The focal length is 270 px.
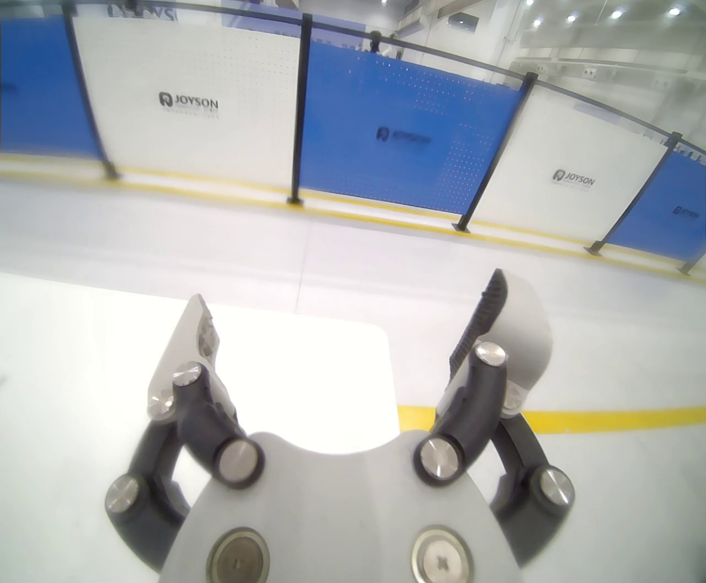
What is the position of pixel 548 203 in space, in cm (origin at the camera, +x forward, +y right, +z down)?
(221.2, 171.1, -66.3)

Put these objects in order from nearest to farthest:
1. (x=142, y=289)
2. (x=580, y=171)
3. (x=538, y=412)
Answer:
(x=538, y=412)
(x=142, y=289)
(x=580, y=171)

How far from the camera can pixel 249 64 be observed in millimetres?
1593

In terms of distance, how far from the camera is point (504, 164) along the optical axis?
2004 mm

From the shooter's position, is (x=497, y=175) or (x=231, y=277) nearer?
(x=231, y=277)

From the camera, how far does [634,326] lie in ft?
5.510

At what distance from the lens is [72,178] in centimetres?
186.8

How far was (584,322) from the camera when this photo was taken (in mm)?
1623

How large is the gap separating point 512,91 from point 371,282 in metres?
1.601

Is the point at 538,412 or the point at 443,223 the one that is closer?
the point at 538,412

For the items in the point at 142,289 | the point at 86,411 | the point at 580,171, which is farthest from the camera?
the point at 580,171

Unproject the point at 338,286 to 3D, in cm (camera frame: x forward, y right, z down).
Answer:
(150.0, -6.0, 3.2)

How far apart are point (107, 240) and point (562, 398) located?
253.4 cm

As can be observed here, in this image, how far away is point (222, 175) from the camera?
2059mm

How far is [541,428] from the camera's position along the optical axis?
1.071 meters

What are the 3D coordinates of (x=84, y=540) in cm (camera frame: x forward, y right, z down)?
(22.4, -26.5, 26.0)

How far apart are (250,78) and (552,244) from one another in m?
2.765

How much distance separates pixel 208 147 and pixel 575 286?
289.8 centimetres

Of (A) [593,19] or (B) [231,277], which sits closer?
(B) [231,277]

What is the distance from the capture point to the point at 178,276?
4.478ft

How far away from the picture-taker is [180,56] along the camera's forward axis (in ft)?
5.075

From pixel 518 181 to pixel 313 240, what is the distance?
172.5 centimetres

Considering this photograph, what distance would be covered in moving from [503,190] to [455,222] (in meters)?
0.443
